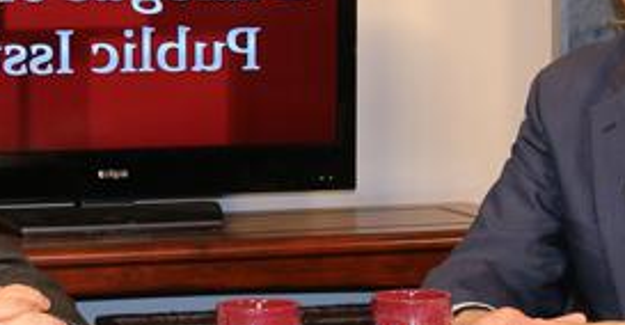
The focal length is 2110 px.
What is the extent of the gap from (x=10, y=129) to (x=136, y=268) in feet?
1.54

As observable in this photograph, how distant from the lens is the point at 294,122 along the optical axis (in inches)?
182

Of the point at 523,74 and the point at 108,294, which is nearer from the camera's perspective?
the point at 108,294

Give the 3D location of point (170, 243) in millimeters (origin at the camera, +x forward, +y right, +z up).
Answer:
(4274, -287, -164)

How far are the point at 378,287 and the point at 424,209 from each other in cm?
39

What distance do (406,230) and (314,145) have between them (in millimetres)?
343

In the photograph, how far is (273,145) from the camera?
182 inches

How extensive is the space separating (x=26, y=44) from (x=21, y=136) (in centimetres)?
20

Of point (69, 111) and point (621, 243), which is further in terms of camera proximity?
point (69, 111)

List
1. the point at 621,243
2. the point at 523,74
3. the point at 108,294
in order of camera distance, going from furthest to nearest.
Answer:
the point at 523,74, the point at 108,294, the point at 621,243

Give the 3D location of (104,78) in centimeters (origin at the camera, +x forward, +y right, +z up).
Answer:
(452, -45, 18)

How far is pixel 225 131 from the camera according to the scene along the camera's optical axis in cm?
459

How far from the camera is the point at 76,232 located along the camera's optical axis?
4374 millimetres

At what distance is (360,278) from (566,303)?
4.16 ft

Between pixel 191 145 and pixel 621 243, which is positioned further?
pixel 191 145

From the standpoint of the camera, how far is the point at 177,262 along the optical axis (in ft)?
14.0

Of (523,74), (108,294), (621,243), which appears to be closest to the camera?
(621,243)

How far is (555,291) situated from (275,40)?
5.33 feet

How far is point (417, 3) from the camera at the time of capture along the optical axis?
4910mm

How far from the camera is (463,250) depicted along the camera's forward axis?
303cm

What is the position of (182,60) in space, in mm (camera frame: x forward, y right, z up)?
(4545, -281, 219)

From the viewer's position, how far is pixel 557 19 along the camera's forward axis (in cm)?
476

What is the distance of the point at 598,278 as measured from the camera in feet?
9.64
